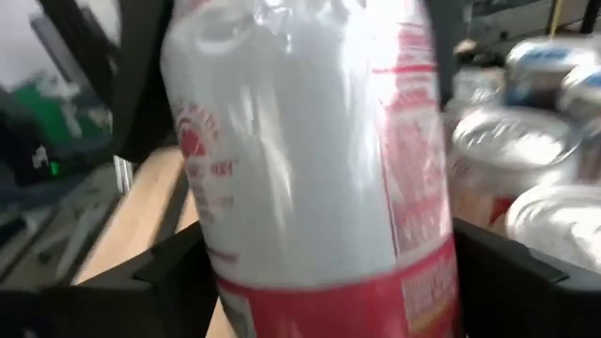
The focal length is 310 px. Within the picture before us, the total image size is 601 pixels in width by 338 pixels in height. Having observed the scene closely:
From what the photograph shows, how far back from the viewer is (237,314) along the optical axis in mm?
69

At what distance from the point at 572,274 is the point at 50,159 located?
823 millimetres

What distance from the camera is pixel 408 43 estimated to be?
0.200 feet

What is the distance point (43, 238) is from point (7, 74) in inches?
60.12

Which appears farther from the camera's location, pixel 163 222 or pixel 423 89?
pixel 163 222

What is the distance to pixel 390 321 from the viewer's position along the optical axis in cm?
6.2

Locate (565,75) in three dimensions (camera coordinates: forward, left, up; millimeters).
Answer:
(180, -155, 56)

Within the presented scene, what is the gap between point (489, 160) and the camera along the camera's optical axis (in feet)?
0.494

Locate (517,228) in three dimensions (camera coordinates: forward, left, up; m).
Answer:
(0.115, -0.081, -0.023)

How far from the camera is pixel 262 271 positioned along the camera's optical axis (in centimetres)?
6.2

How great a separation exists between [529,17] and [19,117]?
13.323 ft

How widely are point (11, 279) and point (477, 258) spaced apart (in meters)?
2.276

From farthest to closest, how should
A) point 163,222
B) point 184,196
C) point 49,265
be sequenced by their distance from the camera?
point 49,265 → point 184,196 → point 163,222

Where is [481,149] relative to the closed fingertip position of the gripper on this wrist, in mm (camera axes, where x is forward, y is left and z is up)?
(47, -79, 28)

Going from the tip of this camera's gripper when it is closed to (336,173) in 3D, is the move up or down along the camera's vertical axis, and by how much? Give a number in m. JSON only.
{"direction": "up", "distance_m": 0.018}

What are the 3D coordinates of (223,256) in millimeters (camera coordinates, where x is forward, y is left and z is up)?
(67, 19, -20)

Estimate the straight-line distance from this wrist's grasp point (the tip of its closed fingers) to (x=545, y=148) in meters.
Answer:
0.115

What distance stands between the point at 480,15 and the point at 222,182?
4003mm

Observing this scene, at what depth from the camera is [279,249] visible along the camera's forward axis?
60 mm

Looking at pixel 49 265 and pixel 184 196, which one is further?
pixel 49 265

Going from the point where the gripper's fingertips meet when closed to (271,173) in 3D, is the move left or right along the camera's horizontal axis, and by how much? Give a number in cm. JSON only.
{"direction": "left", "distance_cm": 1.7}

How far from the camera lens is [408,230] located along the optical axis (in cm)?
6.3

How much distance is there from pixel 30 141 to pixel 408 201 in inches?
31.06

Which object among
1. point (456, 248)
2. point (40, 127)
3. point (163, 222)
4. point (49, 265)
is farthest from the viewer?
point (49, 265)

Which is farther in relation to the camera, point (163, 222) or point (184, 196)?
point (184, 196)

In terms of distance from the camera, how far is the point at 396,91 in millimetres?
60

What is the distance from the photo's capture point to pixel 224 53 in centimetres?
5.7
